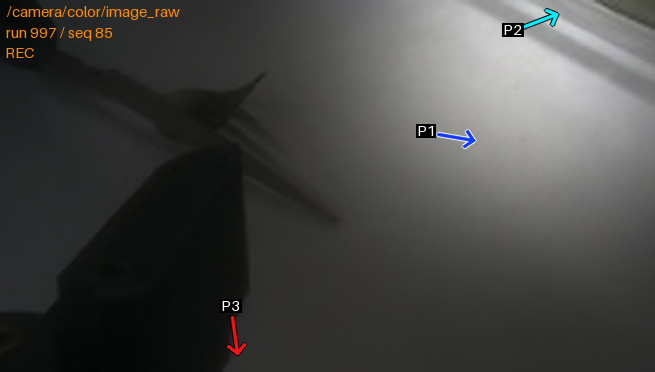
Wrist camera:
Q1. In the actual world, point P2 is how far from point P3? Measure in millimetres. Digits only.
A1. 152

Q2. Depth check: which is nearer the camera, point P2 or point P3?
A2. point P3

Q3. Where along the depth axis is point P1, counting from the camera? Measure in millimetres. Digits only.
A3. 221

